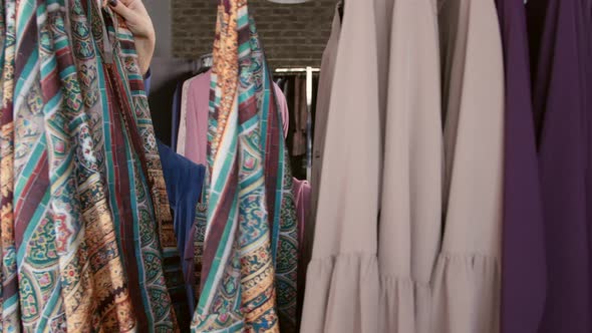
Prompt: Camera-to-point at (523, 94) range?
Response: The camera sees the point at (523, 94) at a depth of 1.43m.

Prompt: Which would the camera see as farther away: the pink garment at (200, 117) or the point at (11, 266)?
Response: Of the pink garment at (200, 117) and the point at (11, 266), the more distant from the viewpoint is the pink garment at (200, 117).

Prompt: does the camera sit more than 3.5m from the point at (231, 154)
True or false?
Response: False.

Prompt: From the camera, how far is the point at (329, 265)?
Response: In this image, the depth of the point at (329, 265) is roughly 1.46m.

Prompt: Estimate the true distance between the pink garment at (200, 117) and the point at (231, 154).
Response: The actual distance between the pink garment at (200, 117) and the point at (231, 154) is close to 1.42m.

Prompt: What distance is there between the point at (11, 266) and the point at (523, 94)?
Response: distance from the point at (11, 266) to the point at (523, 94) is roughly 1.14m

